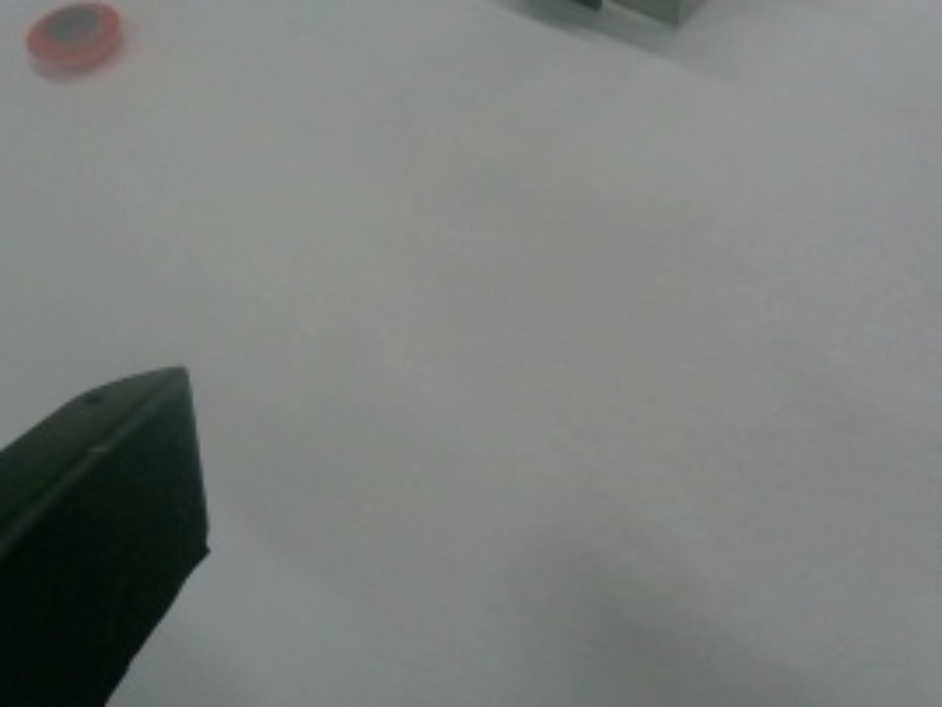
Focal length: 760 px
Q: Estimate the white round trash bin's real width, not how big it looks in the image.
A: I don't see any white round trash bin in this image.
Q: Where in the image do you see a disc, and how far from the camera (in cm)?
A: (71, 36), 24 cm
